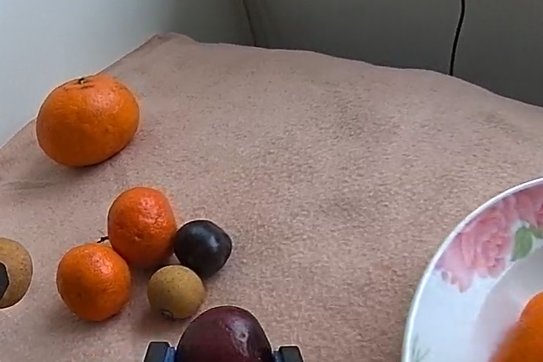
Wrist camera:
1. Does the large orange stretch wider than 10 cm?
no
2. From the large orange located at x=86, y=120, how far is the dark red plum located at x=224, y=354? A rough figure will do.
23 cm
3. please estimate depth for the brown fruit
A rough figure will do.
21 cm
